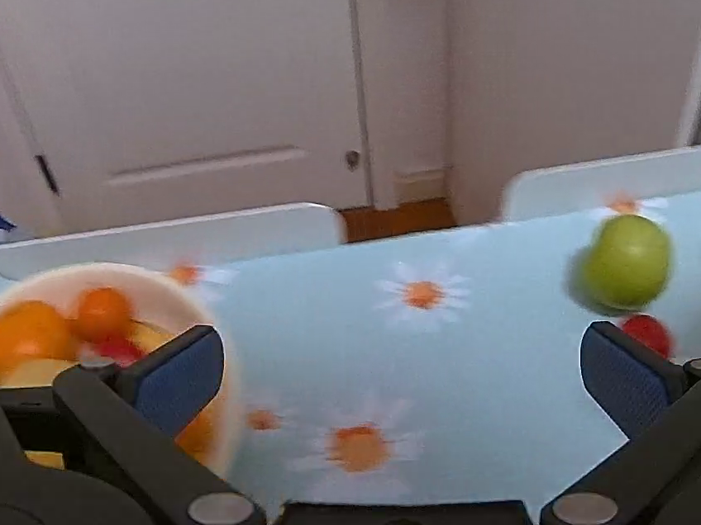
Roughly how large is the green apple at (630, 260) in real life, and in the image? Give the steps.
Real size ≈ 5.3 cm
Edges: (608, 307), (651, 220)
Size in pixels = √((651 − 608)² + (307 − 220)²) = 97 px
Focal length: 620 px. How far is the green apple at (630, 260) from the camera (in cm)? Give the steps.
Distance = focal length × real size ÷ size in pixels = 620 × 5.3 ÷ 97 = 33.9 cm
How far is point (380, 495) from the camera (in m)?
0.26
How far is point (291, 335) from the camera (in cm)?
33.3
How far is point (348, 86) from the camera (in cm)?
130.7
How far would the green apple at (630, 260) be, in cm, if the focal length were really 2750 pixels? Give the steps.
Distance = focal length × real size ÷ size in pixels = 2750 × 5.3 ÷ 97 = 150.3 cm
